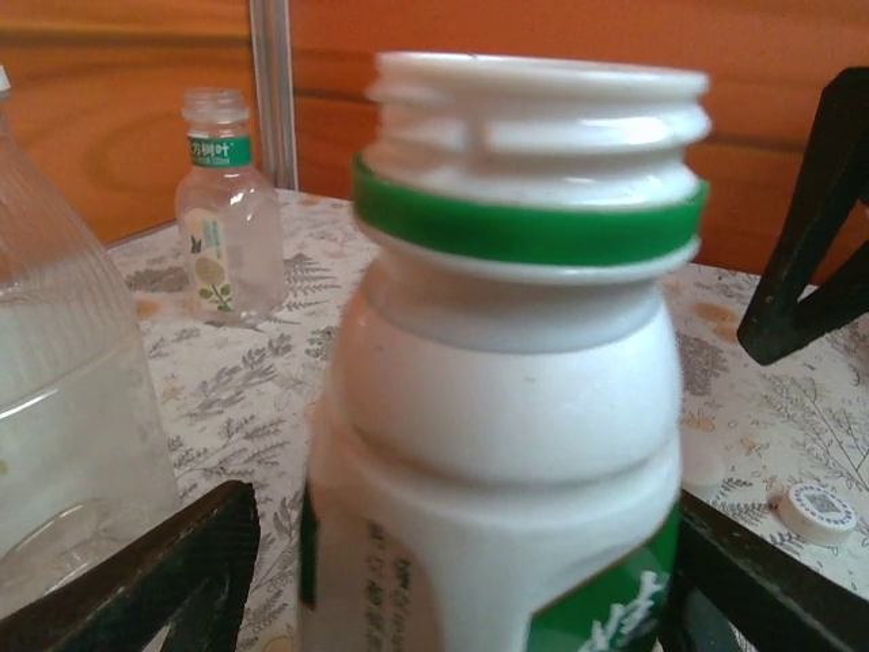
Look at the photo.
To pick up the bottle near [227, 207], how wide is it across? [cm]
About 6.8 cm.
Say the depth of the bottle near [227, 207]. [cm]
About 35.5 cm.
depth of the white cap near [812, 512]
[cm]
About 25.1 cm.
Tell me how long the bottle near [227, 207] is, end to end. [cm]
About 16.2 cm.
